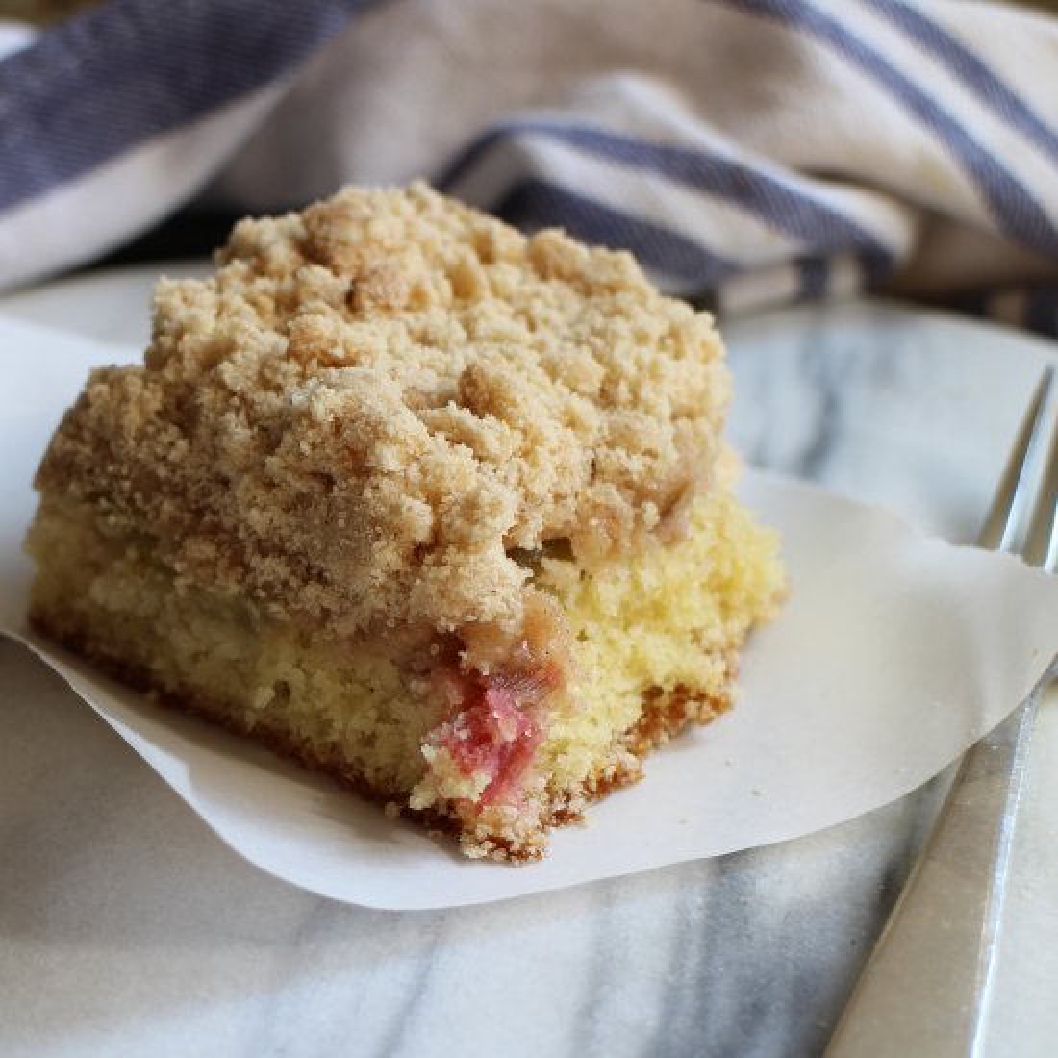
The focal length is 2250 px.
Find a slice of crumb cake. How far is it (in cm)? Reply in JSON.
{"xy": [414, 514], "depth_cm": 24.1}
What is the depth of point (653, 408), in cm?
26.2
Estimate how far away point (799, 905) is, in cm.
24.7
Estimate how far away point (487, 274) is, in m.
0.283
